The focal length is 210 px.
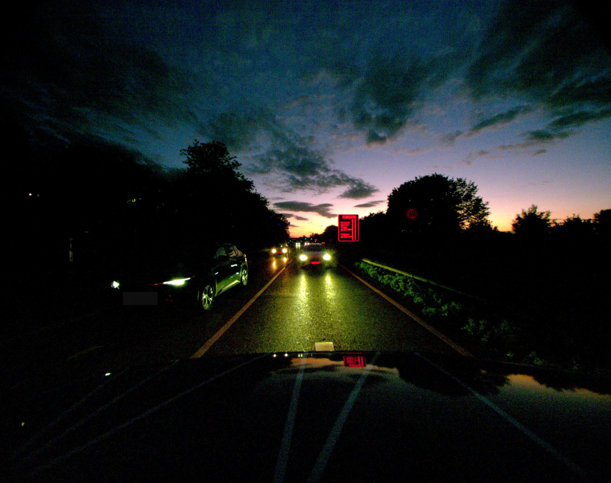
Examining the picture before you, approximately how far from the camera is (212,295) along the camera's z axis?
17.4 ft

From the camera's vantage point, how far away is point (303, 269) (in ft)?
43.6

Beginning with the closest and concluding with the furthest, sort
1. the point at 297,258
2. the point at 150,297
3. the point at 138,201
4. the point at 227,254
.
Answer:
the point at 150,297
the point at 227,254
the point at 297,258
the point at 138,201

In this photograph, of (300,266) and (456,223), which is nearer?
(300,266)

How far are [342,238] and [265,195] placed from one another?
136 feet

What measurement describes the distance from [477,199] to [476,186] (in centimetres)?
183

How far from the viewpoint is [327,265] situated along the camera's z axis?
43.3 feet

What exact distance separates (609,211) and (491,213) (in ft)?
204

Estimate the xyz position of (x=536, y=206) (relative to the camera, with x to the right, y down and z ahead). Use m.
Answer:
(29.78, -4.88, 27.82)

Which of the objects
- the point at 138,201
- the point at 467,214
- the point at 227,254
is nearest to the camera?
the point at 227,254

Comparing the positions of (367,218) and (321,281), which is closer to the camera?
(321,281)

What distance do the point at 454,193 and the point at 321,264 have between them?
2568 centimetres

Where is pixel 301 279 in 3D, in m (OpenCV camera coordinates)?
(-0.25, 1.60, 9.79)

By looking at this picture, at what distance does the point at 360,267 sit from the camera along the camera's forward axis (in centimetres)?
1041

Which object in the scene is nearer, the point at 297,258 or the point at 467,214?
the point at 297,258

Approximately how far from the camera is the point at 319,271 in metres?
12.0

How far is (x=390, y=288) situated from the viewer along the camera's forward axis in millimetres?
6882

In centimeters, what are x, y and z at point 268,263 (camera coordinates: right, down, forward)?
(-312, 159, 1751)

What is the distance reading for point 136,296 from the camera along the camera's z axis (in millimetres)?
4045

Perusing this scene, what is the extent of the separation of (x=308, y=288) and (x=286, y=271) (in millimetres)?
4657

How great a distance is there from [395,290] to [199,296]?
17.1ft

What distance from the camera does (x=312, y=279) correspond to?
9.71 m

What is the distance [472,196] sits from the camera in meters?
28.2
